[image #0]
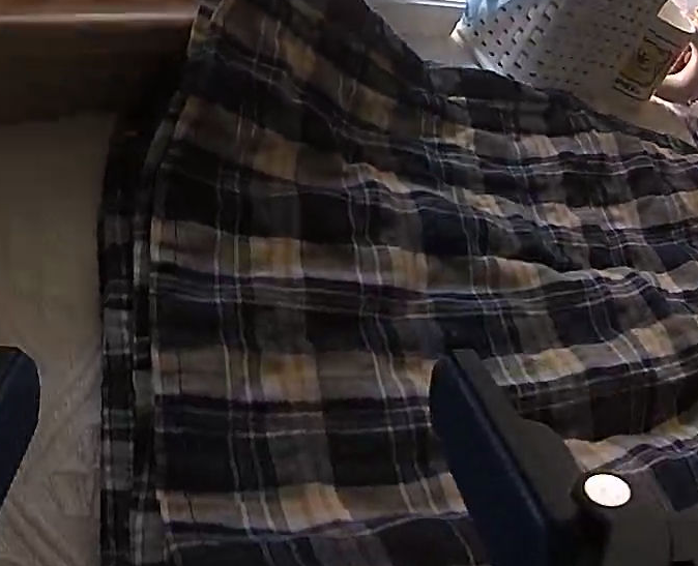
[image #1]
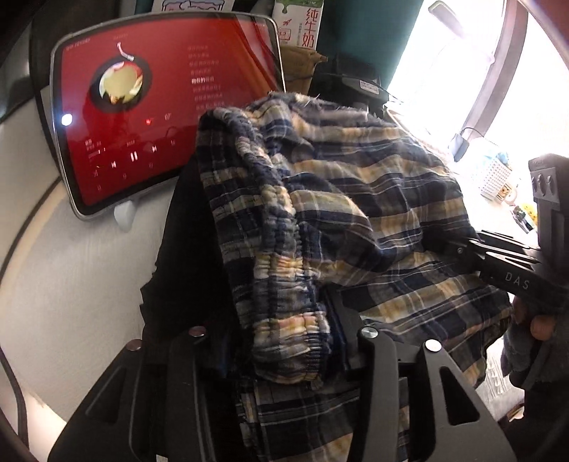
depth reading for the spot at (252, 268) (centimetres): 8
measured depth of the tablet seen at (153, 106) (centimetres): 13
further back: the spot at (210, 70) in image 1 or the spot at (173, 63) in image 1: spot at (210, 70) in image 1
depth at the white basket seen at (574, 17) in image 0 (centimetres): 33
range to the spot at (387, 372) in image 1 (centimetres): 5
